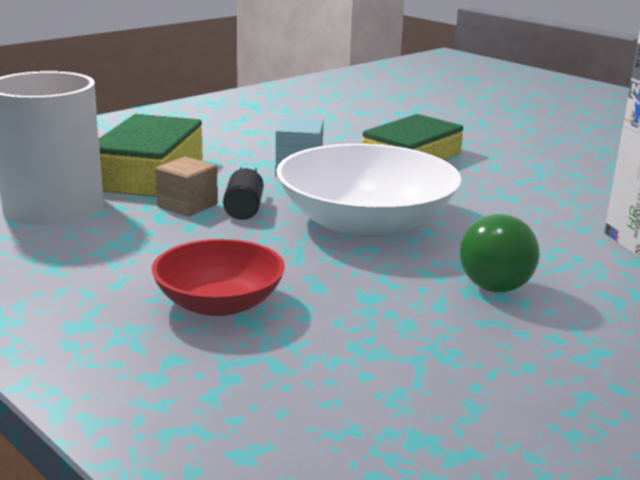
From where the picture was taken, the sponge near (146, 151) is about 72 cm away.
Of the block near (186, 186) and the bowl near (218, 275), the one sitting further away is the block.
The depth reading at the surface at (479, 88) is 111 cm.
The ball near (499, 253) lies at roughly 57 cm from the camera.
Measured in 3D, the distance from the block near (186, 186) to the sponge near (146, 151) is 6 cm.
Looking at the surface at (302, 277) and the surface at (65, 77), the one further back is the surface at (65, 77).
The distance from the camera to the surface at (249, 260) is 60 cm.
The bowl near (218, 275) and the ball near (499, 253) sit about 19 cm from each other.
